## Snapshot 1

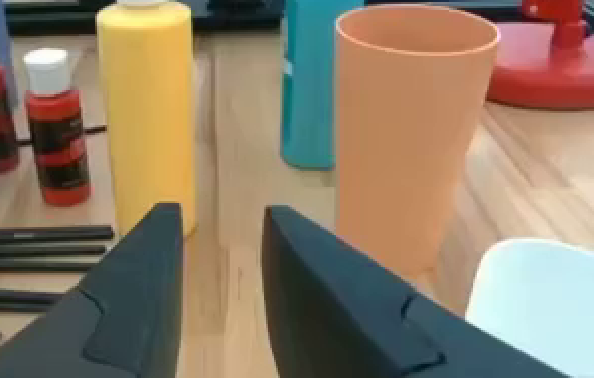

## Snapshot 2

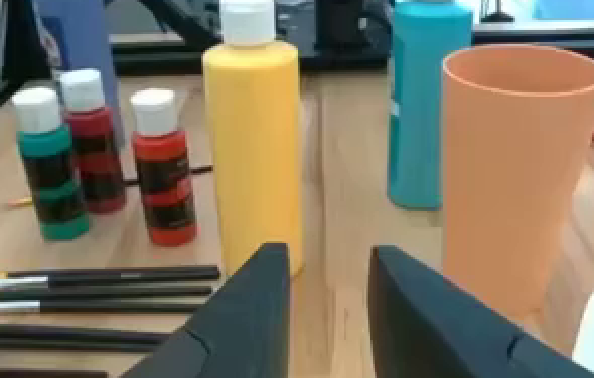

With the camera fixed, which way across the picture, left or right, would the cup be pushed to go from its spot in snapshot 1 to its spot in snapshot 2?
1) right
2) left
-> 1) right
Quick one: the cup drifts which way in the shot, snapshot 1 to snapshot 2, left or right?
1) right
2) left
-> 1) right
